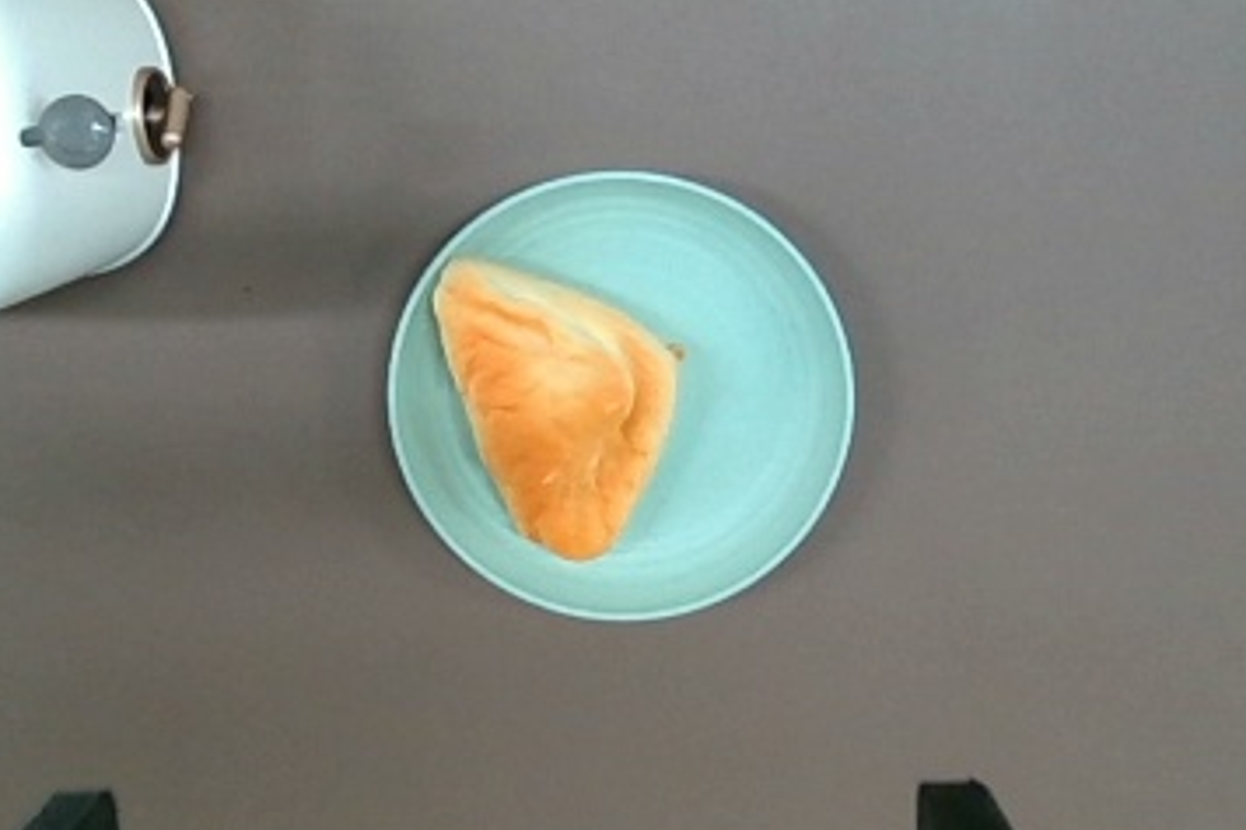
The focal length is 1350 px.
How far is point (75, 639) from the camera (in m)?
0.629
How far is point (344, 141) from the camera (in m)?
0.579
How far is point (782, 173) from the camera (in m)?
0.575
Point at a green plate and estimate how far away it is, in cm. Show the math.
Position in the image: (778, 383)
Opposite edges: (386, 397), (855, 397)
Span in the image = 855 - 386 = 469 px
Physical span ~ 20.2 cm
Depth = focal length * physical span / span in the image = 1350 * 20.2 / 469 = 58.1 cm
